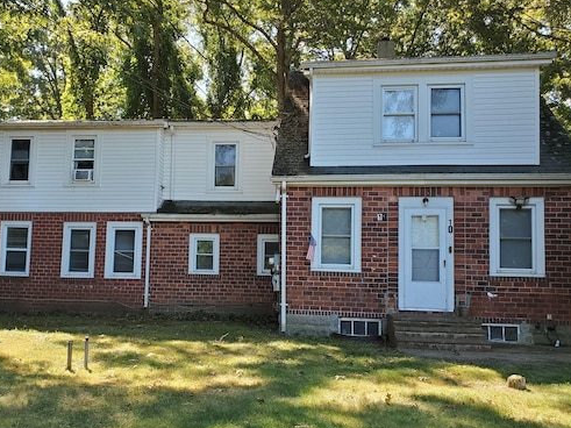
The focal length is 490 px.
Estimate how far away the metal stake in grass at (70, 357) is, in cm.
619.9
